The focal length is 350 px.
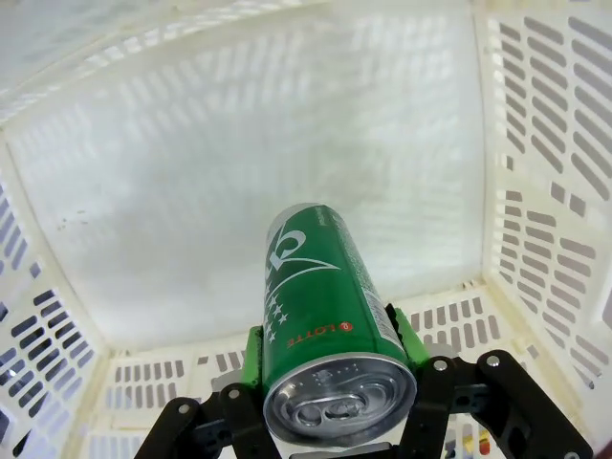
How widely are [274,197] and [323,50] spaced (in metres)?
0.102

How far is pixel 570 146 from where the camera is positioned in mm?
139

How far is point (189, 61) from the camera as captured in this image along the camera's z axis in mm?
187

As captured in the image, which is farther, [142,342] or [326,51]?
[142,342]

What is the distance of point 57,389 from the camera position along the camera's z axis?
206 mm

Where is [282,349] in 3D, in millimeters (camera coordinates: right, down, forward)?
(-8, 36, 105)

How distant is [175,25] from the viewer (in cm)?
17.0

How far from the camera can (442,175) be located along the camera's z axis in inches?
9.24

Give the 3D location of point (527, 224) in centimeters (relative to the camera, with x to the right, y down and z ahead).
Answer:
(14.7, -0.8, 20.0)

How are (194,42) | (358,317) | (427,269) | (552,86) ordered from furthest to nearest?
(427,269), (194,42), (552,86), (358,317)

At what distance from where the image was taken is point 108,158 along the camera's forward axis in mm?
210

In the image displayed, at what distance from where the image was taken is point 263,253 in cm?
25.4

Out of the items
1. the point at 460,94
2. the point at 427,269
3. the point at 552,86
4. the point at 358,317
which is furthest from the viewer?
the point at 427,269

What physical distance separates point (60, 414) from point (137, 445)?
0.070 meters

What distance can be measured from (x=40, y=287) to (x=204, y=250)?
147mm

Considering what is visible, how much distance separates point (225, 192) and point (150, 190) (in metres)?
0.054

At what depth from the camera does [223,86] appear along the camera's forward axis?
19.7 centimetres

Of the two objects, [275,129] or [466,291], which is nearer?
[275,129]

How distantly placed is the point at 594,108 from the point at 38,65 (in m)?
0.334

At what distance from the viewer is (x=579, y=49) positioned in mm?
108

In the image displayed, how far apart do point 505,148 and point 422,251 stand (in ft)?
0.335

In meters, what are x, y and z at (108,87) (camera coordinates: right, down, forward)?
(-0.131, -0.097, 0.187)

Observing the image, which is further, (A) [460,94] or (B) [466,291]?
(B) [466,291]
